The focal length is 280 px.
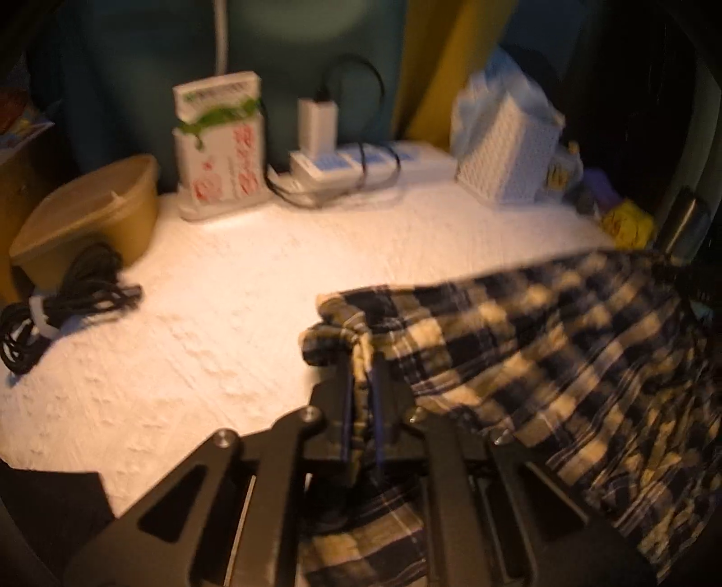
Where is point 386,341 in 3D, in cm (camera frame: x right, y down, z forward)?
(1.2, 2.5, 13.6)

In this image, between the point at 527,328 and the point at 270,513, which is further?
the point at 527,328

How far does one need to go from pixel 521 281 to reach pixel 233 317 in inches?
7.75

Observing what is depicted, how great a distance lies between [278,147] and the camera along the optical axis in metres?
0.26

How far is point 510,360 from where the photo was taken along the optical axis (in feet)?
0.45

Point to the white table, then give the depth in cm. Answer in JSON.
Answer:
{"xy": [217, 316], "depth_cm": 15.1}

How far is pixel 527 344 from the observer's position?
145 millimetres

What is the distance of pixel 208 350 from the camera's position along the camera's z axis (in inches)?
5.31

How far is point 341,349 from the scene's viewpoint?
0.384ft

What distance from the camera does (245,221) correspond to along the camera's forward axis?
0.21 meters

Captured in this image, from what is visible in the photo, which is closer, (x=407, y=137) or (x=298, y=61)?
(x=298, y=61)

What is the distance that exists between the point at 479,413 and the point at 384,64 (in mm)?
323

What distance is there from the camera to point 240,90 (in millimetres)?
165

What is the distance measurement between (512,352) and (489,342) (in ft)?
0.06

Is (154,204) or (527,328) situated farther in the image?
(154,204)

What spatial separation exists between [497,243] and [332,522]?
0.25 meters

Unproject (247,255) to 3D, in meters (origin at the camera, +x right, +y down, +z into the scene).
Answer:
(-0.083, -0.026, 0.189)

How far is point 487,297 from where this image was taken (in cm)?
16.3
